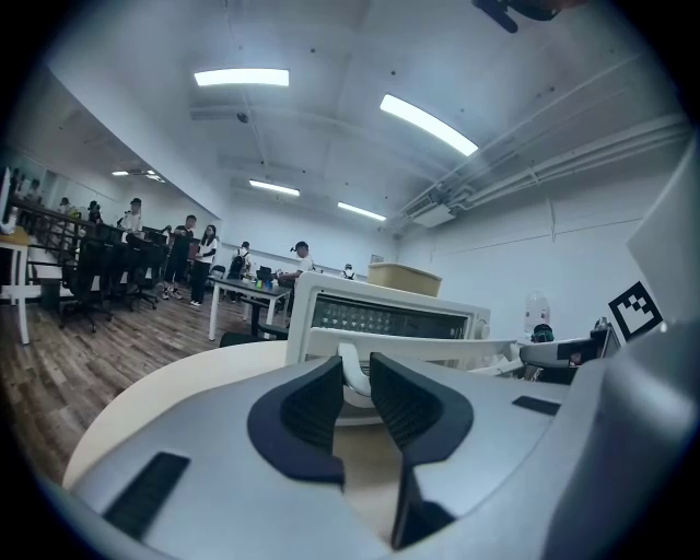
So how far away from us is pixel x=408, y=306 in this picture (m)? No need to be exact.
0.26 m
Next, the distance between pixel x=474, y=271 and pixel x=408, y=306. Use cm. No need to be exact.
301 cm
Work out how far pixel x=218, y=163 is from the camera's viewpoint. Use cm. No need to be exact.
281 cm
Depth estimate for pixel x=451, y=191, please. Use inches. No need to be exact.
103 in
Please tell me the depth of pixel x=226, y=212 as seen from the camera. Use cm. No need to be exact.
382 cm
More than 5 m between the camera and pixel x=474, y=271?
Nope
